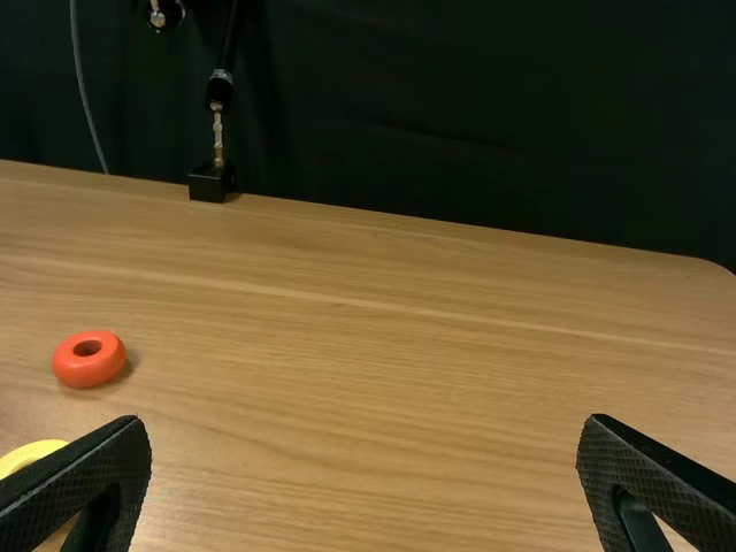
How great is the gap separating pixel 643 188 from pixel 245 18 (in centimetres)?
62.1

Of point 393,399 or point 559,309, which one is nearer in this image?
point 393,399

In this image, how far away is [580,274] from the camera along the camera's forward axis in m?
0.529

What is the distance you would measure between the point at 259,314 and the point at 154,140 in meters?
0.452

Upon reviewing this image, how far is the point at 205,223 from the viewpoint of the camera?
1.730ft

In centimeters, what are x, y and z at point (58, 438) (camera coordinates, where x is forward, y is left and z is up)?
(26.0, 17.9, -9.5)

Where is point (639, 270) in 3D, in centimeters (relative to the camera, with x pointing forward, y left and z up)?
(56.0, -35.3, 0.9)

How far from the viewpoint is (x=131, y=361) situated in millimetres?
321

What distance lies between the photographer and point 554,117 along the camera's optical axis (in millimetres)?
624

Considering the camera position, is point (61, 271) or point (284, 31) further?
point (284, 31)

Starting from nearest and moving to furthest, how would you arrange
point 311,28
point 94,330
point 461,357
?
point 94,330 < point 461,357 < point 311,28

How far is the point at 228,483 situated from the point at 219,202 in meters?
0.410

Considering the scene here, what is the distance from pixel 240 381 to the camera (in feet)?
1.043

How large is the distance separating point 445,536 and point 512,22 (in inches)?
23.68

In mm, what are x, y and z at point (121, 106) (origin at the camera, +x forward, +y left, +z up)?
(669, 362, 260)

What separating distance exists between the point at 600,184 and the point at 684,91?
151 millimetres

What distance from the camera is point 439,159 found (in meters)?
0.673

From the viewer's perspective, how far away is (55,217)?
0.495 meters

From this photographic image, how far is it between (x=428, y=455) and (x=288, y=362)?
0.124m

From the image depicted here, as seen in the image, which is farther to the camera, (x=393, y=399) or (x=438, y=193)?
(x=438, y=193)

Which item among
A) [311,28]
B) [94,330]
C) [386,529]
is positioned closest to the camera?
[386,529]

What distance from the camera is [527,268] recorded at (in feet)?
1.731

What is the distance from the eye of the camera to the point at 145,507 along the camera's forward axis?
0.232 m
